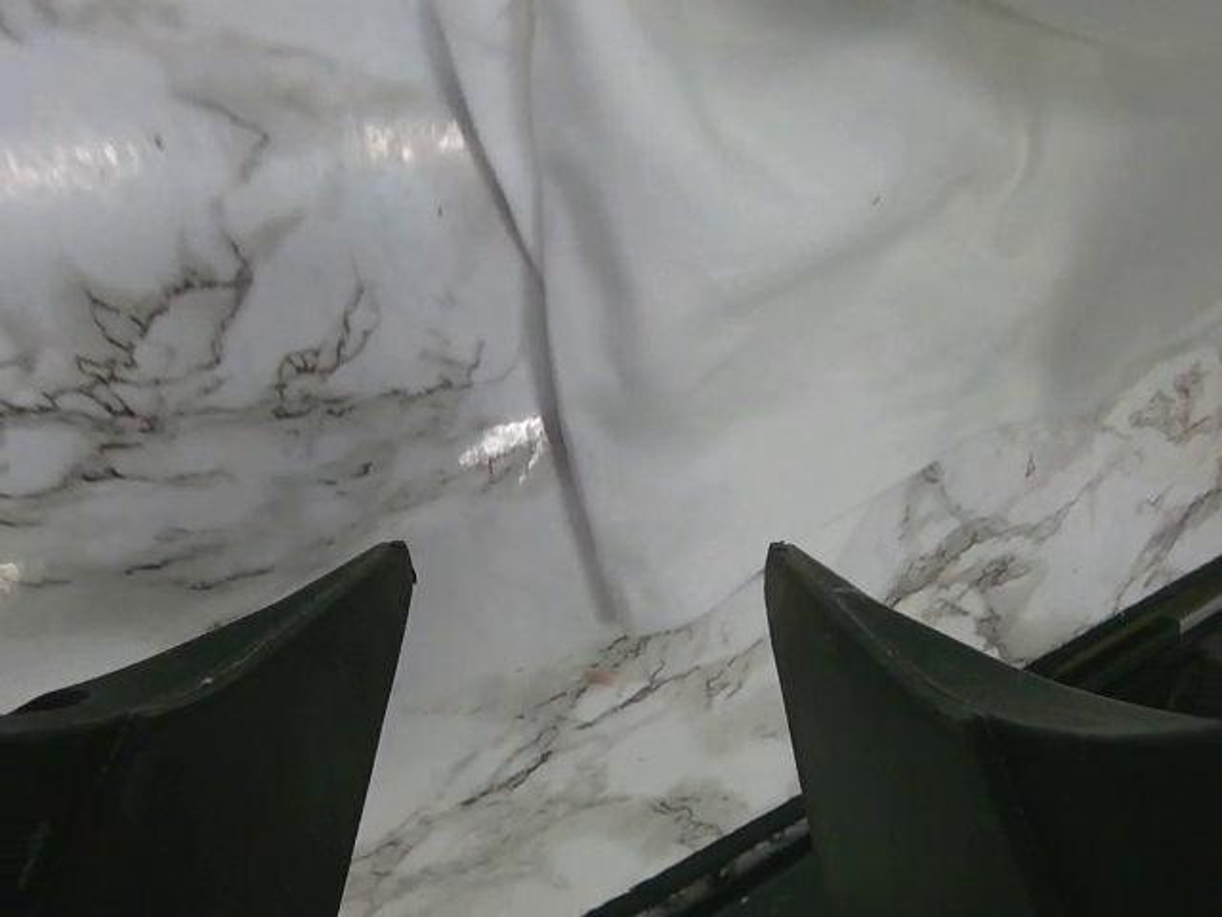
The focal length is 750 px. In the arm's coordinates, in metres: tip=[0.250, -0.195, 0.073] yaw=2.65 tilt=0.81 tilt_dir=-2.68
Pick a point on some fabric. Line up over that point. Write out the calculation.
Fabric: pixel (802, 251)
Spot straight below the gripper: (479, 494)
Error right in the picture ≈ 0.108 m
Error up in the picture ≈ 0.063 m
Picture right, in the arm's axes = (cos(yaw), sin(yaw)) = (cos(2.65), sin(2.65)) = (-0.882, 0.472)
Picture up, in the arm's axes = (-sin(yaw), cos(yaw)) = (-0.472, -0.882)
Move = error right * picture right + error up * picture up = 0.108 * (-0.882, 0.472) + 0.063 * (-0.472, -0.882) = (-0.125, -0.005) m
New position = tip + move = (0.250, -0.195) + (-0.125, -0.005) = (0.125, -0.200) m
Distance to move = sqrt((-0.125)^2 + (-0.005)^2) = 0.125 m
Lined up before the move (within 0.02 m)? 0.125 >= 0.02, so no
